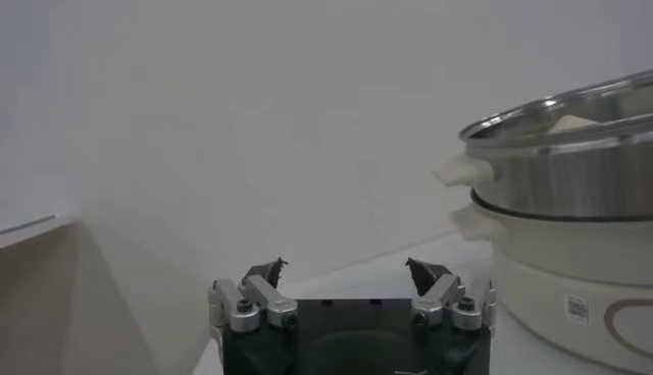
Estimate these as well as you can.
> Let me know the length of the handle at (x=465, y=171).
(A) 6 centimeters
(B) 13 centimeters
(A)
